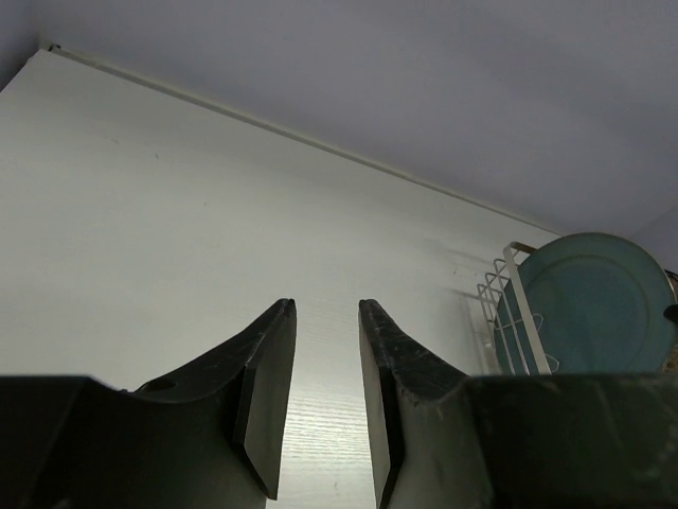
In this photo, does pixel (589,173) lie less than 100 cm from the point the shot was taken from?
Yes.

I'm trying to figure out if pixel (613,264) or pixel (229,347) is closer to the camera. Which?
Pixel (229,347).

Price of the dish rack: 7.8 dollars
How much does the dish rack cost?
The dish rack costs 7.8 dollars.

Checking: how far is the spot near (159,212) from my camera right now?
48.5 cm.

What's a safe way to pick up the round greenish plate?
Grip it gently by the rim and lift it clear of the rack without knocking it against the wires.

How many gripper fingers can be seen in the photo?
Two gripper fingers can be seen.

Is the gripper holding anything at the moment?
No, the gripper is open and there is nothing between its fingers.

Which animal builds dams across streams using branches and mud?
Beavers build dams across streams using branches and mud.

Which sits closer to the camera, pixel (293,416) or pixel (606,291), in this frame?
Pixel (293,416).

